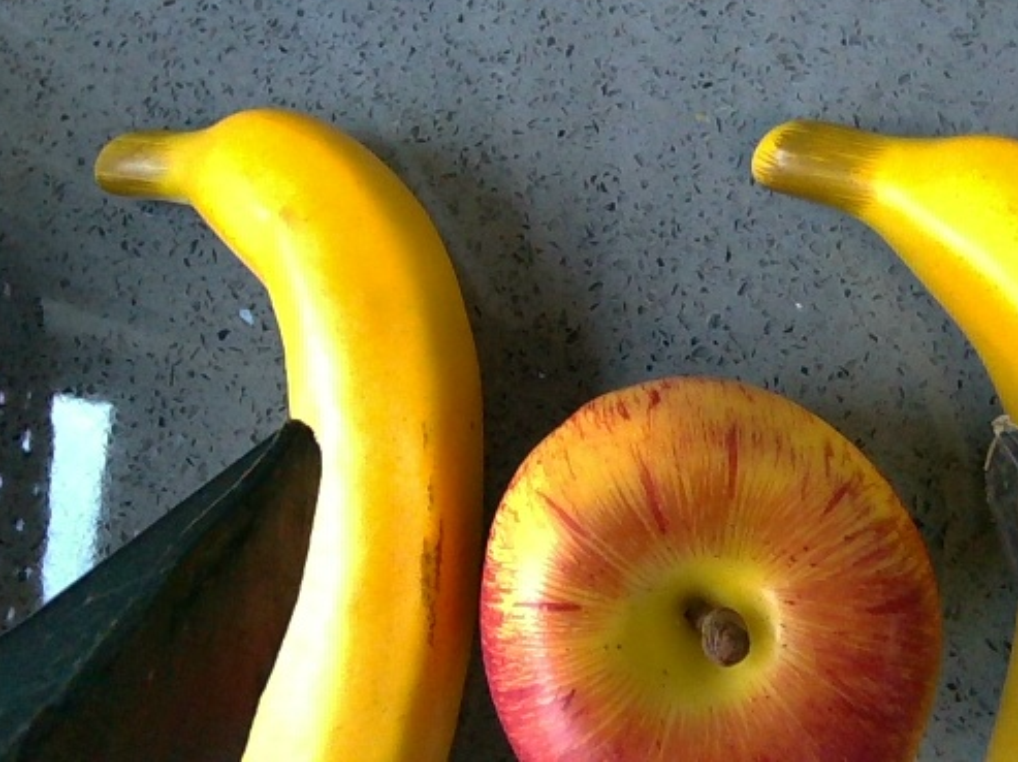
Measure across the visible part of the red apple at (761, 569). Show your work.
Actual size: about 6.7 cm
Edge pixels: (486, 569), (932, 569)
Size in pixels = 932 - 486 = 446 px
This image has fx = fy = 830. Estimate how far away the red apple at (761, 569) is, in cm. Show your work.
Distance from the camera = focal length * actual size / size in pixels = 830 * 6.7 / 446 = 12.5 cm
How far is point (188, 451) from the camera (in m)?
0.193
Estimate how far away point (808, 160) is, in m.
0.182
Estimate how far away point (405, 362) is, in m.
0.157
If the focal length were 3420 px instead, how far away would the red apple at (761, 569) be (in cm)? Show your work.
Distance from the camera = focal length * actual size / size in pixels = 3420 * 6.7 / 446 = 51.4 cm
